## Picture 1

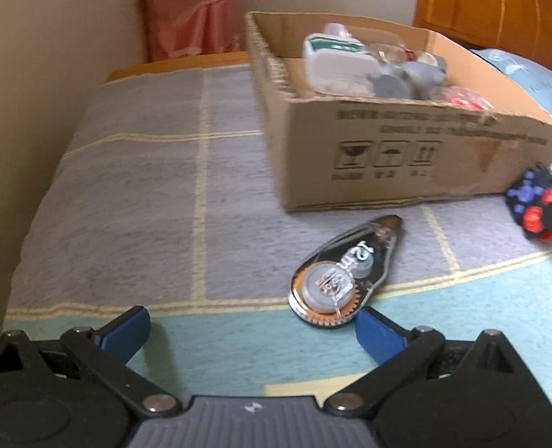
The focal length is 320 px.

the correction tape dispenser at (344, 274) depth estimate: 15.4 cm
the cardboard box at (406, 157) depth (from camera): 17.2 cm
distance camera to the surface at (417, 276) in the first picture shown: 16.9 cm
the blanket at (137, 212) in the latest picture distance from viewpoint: 18.7 cm
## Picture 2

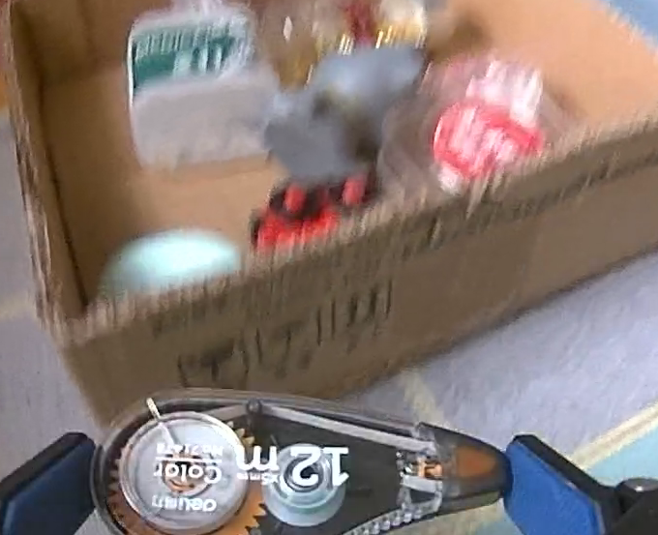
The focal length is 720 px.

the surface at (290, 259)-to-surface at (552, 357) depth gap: 6.9 cm
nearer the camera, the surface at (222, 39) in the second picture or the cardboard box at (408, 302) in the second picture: The cardboard box at (408, 302) in the second picture
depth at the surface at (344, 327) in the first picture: 14.9 cm
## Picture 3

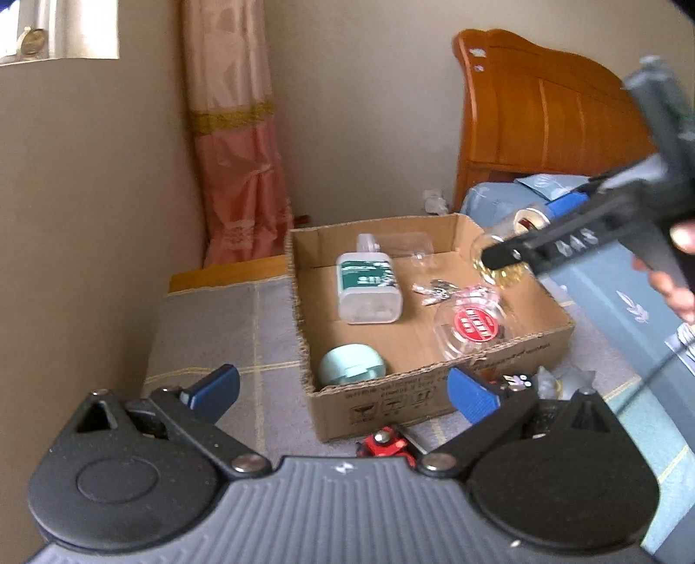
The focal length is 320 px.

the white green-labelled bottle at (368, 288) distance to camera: 31.3 cm
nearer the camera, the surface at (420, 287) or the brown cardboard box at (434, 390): The brown cardboard box at (434, 390)
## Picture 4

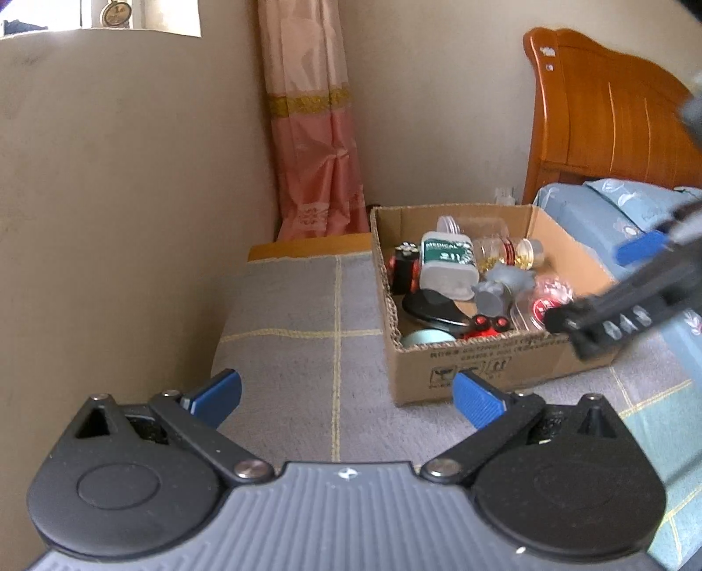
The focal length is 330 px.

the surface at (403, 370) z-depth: 23.3 cm
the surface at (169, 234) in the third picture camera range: 58.4 cm
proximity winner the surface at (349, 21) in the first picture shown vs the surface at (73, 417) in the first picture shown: The surface at (73, 417) in the first picture shown
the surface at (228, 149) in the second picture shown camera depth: 29.6 cm
